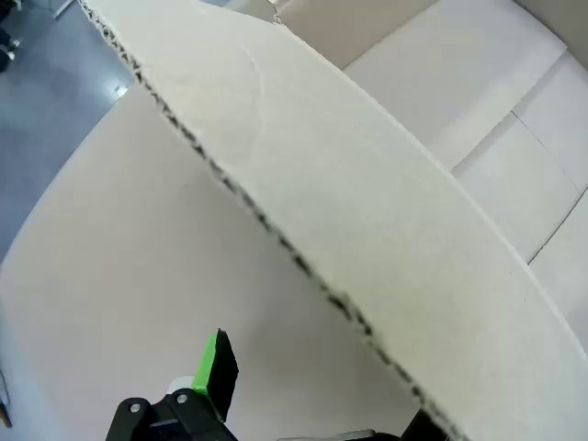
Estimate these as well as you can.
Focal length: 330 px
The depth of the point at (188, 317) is 26.2 centimetres.
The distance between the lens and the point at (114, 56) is 150.8 centimetres.
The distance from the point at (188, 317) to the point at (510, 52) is 37.3 centimetres.
